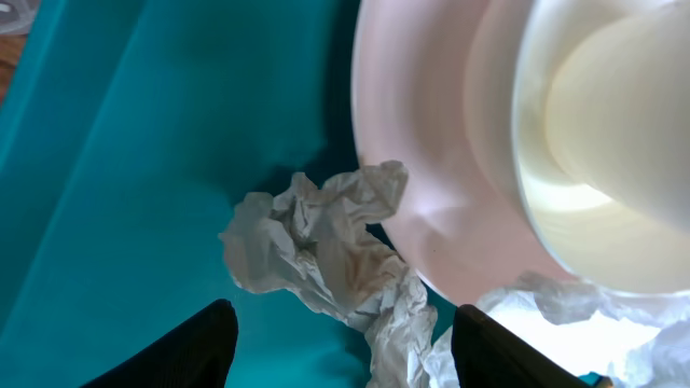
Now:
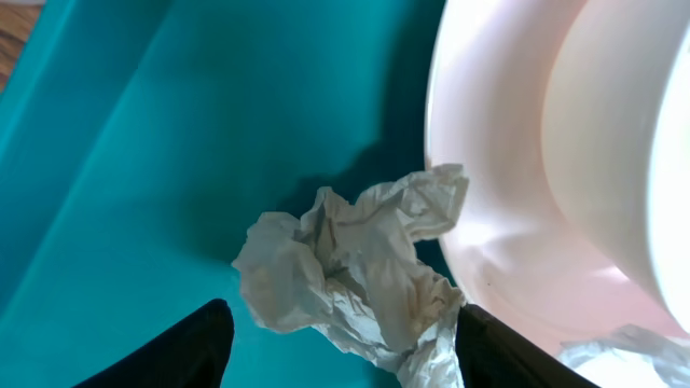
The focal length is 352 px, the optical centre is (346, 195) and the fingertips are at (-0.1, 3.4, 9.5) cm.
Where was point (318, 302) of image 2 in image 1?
[292, 269]
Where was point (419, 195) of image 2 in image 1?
[370, 186]
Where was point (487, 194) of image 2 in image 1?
[427, 176]
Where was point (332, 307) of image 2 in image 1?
[305, 274]
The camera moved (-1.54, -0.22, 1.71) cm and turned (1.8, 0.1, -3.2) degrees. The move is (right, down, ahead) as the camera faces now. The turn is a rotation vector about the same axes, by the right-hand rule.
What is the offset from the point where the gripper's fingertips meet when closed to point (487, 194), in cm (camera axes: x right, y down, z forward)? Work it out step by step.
Same point in image 1: (427, 176)
Lens distortion: small
Without the rotation = (427, 176) rotated by (-1.8, -0.1, 3.2) degrees = (427, 192)
Parallax in x = 427 - 487 = -60 px
Pixels from centre = 427 - 346 = 81 px
Depth = (focal length * move right - pixels from centre * move ahead) / parallax = (352 * (-1.54) - 81 * 1.71) / (-60) = (-542.08 - 138.51) / (-60) = -680.59 / (-60) = 11.3 cm
Right of the camera = (x - centre x) * depth / focal length = (487 - 346) * 11.3 / 352 = 4.5 cm
Down from the camera = (y - centre y) * depth / focal length = (194 - 195) * 11.3 / 352 = 0.0 cm
From the fingertips = (right, down, depth) - fingertips = (4.5, 0.0, 11.3) - (-0.1, 3.4, 9.5) = (4.6, -3.4, 1.8) cm
Between the fingers? no
